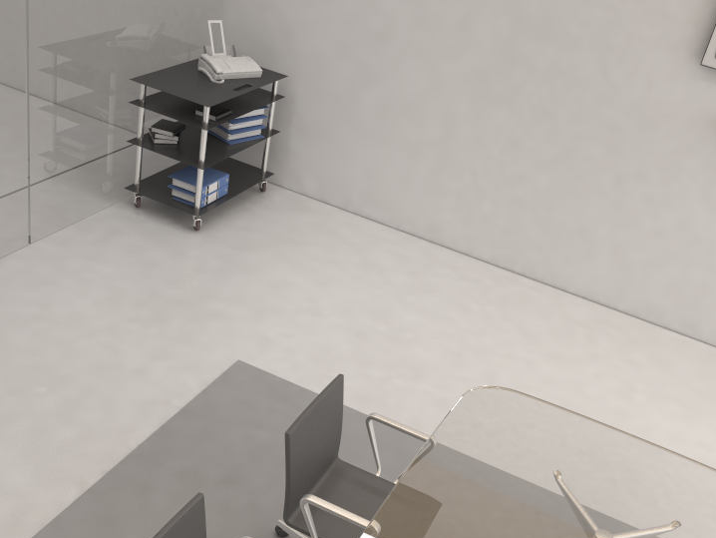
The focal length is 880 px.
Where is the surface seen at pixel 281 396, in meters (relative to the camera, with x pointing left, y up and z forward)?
(0.38, -0.63, 4.37)

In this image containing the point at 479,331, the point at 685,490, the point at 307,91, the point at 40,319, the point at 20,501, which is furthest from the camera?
the point at 307,91

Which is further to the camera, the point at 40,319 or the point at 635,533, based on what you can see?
the point at 40,319

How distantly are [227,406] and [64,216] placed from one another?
1926mm

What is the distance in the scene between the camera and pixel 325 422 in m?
3.17

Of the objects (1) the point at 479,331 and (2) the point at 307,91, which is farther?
(2) the point at 307,91

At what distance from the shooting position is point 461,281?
580cm

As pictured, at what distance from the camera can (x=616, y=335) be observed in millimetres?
5544

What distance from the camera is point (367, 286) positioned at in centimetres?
551

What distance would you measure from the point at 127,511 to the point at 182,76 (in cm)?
307

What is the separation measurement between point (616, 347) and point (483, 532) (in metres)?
2.93

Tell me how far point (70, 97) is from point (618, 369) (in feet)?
11.6

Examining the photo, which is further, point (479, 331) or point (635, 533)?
point (479, 331)

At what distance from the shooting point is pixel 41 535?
335cm

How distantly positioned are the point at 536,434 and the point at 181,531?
139 cm

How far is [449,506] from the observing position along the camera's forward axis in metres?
2.84

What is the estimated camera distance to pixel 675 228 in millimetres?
5494

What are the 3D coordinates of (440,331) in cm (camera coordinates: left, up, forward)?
(-49, -37, 520)

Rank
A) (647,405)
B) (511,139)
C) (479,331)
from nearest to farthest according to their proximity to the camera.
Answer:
(647,405)
(479,331)
(511,139)

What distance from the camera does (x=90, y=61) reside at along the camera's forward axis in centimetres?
516

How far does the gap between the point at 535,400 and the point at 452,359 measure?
151 centimetres

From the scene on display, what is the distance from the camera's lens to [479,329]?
17.4 ft

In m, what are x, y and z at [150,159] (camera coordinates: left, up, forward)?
(1.40, 0.74, 6.07)
